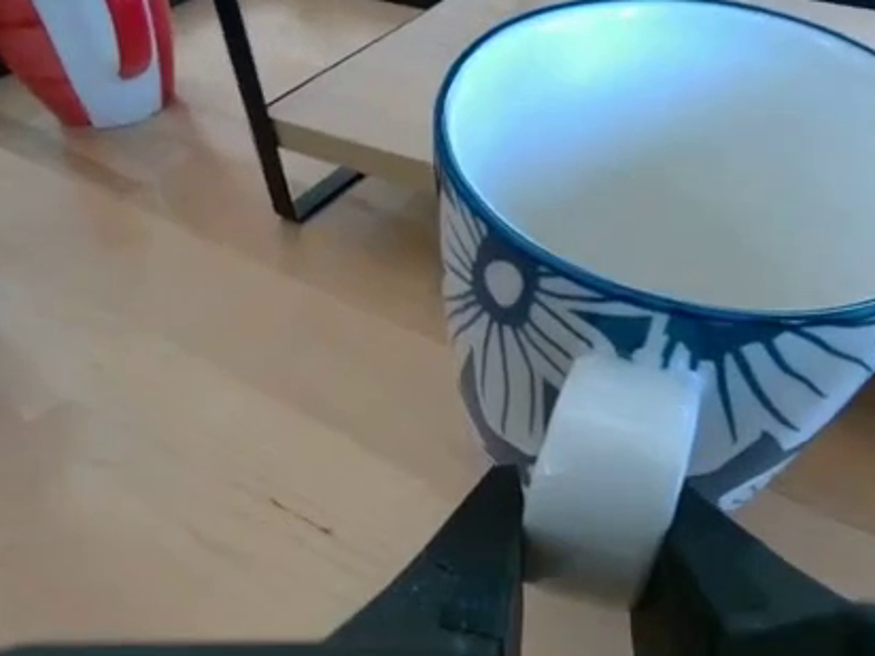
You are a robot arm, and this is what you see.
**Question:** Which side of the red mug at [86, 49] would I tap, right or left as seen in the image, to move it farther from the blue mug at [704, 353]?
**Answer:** Right

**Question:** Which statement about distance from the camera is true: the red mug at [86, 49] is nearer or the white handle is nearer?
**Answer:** The white handle is nearer

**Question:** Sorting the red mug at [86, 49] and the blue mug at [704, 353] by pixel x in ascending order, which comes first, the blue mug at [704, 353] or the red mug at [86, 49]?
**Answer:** The red mug

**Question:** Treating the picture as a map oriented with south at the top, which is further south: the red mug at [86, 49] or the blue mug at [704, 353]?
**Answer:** The red mug

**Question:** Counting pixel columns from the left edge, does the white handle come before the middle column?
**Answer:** No

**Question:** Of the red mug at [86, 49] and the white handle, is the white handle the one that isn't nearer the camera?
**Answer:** No

